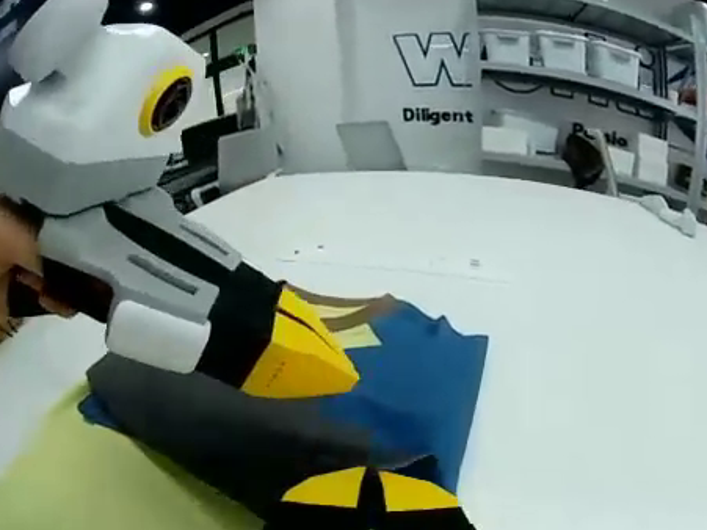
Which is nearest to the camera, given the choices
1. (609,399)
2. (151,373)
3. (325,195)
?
(609,399)

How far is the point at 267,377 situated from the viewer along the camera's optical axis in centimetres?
10.7

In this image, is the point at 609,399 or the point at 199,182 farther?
the point at 199,182

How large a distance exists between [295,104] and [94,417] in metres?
2.512

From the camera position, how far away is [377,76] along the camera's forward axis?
227.5 centimetres

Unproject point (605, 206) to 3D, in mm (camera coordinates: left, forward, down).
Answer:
(-588, 611, -169)

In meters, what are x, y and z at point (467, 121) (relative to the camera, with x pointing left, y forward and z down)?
(-0.829, 2.216, -1.104)

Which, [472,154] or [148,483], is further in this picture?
[472,154]

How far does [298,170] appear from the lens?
8.154ft

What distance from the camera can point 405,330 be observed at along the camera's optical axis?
0.258 m

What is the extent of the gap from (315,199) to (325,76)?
192.1 centimetres

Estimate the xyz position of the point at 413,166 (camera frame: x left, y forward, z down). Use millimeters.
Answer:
(-454, 2488, -777)

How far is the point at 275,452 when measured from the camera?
0.535 feet

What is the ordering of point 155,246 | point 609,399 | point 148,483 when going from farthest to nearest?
point 609,399
point 148,483
point 155,246

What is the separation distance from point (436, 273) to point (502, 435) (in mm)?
210

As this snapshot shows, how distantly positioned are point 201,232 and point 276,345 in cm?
7.2

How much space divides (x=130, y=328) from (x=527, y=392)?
223 mm

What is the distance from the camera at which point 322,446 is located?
16.7cm

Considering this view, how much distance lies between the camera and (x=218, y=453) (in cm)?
16.3

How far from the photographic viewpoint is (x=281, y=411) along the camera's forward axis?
0.625ft

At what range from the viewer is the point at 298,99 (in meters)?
2.271

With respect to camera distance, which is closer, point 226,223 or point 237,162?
point 226,223

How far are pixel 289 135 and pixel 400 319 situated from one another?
2436mm
